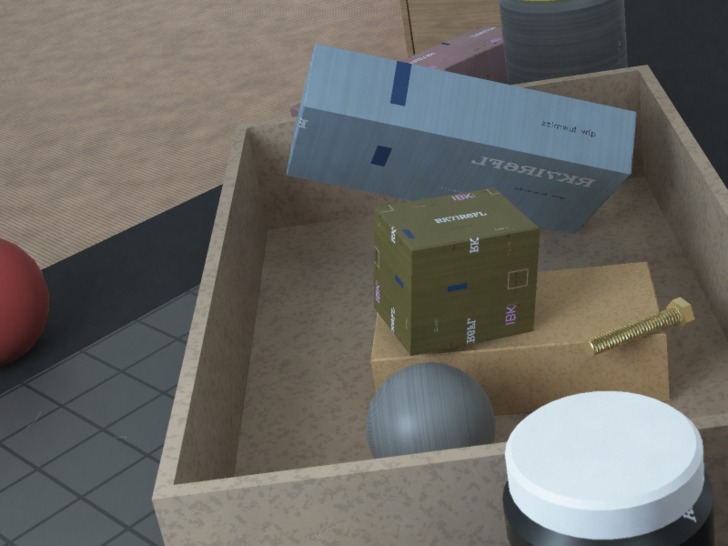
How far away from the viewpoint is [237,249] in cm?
69.4

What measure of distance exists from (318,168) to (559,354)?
205 millimetres

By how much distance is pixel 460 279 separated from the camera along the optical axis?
0.567m

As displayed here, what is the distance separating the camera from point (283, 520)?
47.2cm

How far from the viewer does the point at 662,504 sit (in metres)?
0.376

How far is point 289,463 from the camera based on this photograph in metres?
0.597

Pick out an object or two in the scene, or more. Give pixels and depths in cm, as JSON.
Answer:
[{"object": "jar", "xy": [607, 475], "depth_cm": 38.4}, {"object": "ball", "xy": [429, 412], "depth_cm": 53.0}]

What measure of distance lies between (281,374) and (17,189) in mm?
2085

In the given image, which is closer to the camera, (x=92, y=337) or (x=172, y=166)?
(x=92, y=337)

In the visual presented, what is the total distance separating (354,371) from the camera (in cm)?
66.0

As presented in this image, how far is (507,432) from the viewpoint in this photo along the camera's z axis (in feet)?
1.942

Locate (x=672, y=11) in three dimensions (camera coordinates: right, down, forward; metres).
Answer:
(0.270, -0.229, 1.109)

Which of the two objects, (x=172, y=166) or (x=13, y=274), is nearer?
(x=13, y=274)

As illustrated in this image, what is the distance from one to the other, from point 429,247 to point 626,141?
174 mm

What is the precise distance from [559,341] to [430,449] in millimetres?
93

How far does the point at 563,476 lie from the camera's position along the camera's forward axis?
387mm

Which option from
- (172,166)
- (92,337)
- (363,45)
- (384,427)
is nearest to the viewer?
(384,427)

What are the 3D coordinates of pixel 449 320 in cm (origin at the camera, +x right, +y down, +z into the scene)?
(3.9, 2.2, 57.6)
